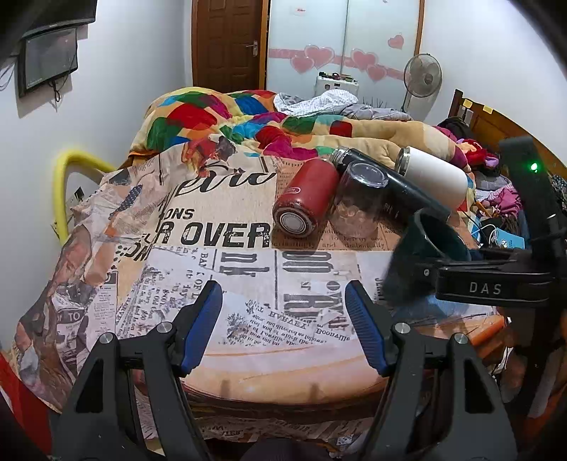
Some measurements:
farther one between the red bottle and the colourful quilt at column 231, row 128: colourful quilt
